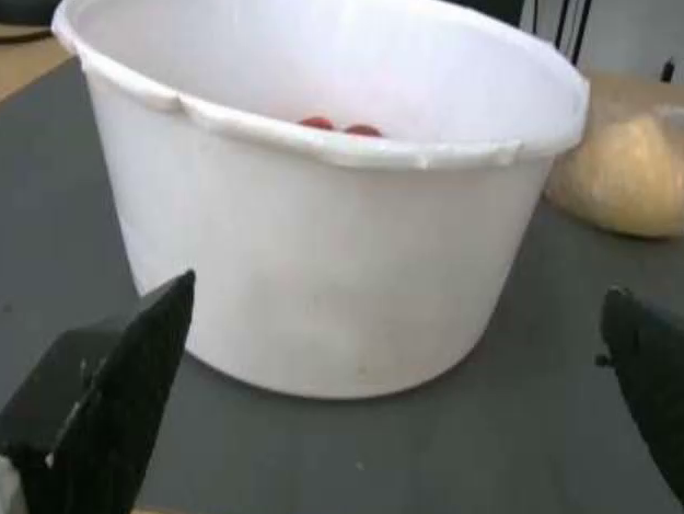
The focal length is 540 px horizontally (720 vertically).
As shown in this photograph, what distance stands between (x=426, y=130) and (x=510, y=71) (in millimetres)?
53

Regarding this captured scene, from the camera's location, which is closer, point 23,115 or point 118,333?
point 118,333

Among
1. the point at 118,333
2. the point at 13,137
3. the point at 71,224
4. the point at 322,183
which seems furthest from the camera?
the point at 13,137

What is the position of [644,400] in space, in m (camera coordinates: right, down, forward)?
(0.063, 0.022, 0.108)

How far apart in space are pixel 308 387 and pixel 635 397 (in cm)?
11.5

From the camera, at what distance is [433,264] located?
17.6 cm

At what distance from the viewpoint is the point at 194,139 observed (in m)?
0.147

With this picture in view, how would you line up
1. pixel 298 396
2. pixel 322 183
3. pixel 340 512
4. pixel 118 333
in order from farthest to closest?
pixel 298 396
pixel 340 512
pixel 322 183
pixel 118 333

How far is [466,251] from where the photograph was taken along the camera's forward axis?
0.597ft

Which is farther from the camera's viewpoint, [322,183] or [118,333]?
[322,183]

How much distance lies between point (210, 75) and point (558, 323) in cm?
20.7

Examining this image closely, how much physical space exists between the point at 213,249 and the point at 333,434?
2.73 inches

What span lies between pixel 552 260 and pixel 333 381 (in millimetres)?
184

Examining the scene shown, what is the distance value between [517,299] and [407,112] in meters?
0.103

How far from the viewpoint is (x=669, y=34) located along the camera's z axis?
2934 millimetres

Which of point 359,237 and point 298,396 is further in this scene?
point 298,396

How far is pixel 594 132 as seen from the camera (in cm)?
35.9

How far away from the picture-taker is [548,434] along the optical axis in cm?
21.4

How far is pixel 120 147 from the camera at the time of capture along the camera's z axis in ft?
0.572

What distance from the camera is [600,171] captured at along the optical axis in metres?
0.341

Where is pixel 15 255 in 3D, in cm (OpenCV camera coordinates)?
(-14.3, 0.0, 23.5)

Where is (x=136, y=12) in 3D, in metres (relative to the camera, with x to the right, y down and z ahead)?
(-0.090, -0.080, 0.241)

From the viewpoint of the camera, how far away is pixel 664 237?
35.9 cm
